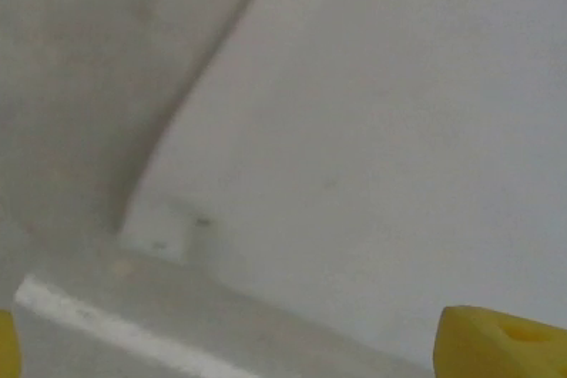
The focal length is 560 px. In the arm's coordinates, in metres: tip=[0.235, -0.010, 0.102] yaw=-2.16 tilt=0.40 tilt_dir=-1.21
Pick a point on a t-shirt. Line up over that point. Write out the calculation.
T-shirt: at (458, 67)
Going straight down, the gripper lands at: (158, 203)
Error right in the picture ~ 0.103 m
Error up in the picture ~ 0.041 m
Picture right, in the arm's axes = (cos(yaw), sin(yaw)) = (cos(-2.16), sin(-2.16)) = (-0.556, -0.831)
Picture up, in the arm's axes = (-sin(yaw), cos(yaw)) = (0.831, -0.556)
Move = error right * picture right + error up * picture up = 0.103 * (-0.556, -0.831) + 0.041 * (0.831, -0.556) = (-0.023, -0.108) m
Goal = tip + move = (0.235, -0.010) + (-0.023, -0.108) = (0.212, -0.118) m
Distance to move = sqrt((-0.023)**2 + (-0.108)**2) = 0.110 m
Lined up before moving (within 0.02 m)? 0.110 >= 0.02, so no
